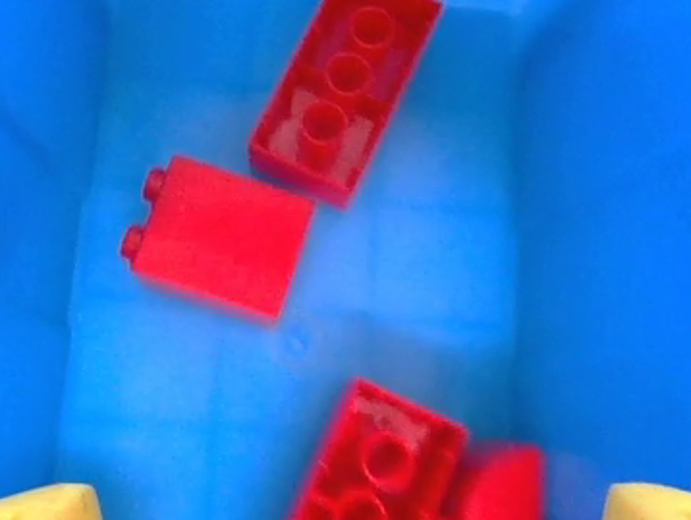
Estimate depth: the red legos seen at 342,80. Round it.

Somewhere near 22 cm.

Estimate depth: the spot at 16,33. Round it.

Somewhere near 15 cm.

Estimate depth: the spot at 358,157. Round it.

Somewhere near 21 cm.

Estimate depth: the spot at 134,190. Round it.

Somewhere near 22 cm.

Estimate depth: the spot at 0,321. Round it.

Somewhere near 16 cm.

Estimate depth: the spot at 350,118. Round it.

Somewhere near 22 cm.

